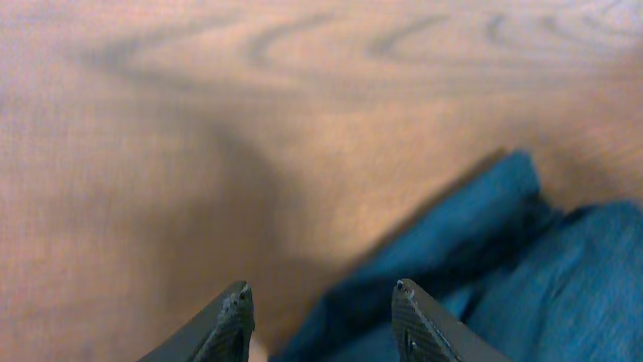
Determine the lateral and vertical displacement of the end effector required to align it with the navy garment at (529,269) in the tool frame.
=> 0.13 m to the right, then 0.07 m down
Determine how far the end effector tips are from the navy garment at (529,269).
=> approx. 0.18 m
